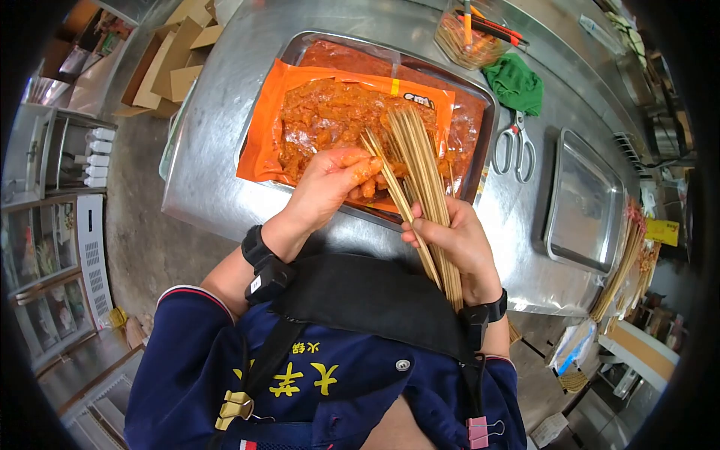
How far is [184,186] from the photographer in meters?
0.374

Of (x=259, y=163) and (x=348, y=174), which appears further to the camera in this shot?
(x=259, y=163)

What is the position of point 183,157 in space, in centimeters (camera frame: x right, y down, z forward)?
(-34.5, -13.4, 36.7)

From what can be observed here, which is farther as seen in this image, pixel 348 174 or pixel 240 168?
pixel 240 168

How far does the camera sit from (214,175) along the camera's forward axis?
369mm

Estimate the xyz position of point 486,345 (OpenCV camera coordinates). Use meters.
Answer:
(0.189, 0.173, 0.251)

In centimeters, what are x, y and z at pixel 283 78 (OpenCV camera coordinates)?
(-11.4, -24.0, 31.9)

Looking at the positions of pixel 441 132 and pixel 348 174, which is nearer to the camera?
pixel 348 174

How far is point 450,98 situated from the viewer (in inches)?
12.08

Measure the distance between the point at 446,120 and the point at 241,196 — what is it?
1.197 ft

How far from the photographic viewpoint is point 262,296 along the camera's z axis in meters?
0.227

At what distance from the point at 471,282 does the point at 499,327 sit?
0.328 feet

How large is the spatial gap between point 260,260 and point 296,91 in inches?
9.94

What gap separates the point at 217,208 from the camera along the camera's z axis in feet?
1.222

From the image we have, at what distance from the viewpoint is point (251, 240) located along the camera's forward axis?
247 mm

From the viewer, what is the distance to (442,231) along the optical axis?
228mm

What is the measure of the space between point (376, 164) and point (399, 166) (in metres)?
0.046

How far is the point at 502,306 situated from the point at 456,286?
7.6 cm

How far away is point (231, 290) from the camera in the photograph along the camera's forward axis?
0.815 feet

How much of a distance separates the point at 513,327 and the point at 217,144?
99.4 cm

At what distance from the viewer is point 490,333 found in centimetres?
25.2
